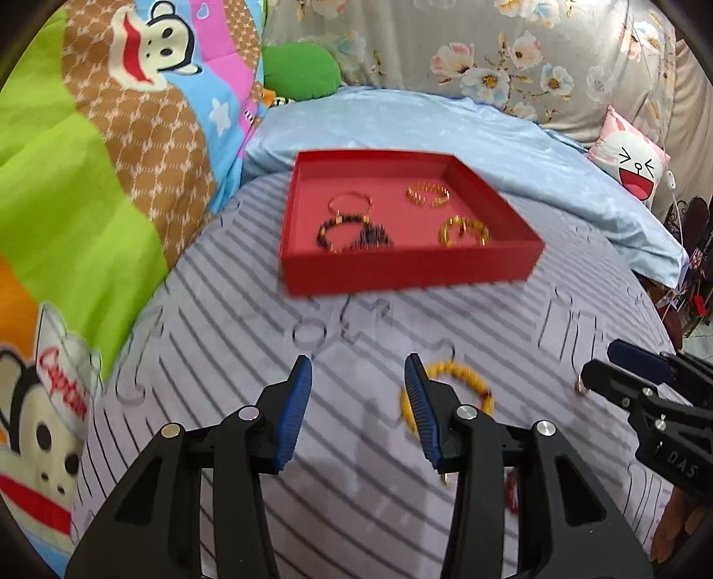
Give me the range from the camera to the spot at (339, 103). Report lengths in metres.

0.716 metres

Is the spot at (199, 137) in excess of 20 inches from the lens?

no

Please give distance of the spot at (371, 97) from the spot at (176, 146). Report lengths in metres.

0.832 metres

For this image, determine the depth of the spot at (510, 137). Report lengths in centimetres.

63.3 centimetres

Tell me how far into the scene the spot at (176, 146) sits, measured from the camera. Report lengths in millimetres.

242 millimetres

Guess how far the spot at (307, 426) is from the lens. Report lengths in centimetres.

15.5 centimetres

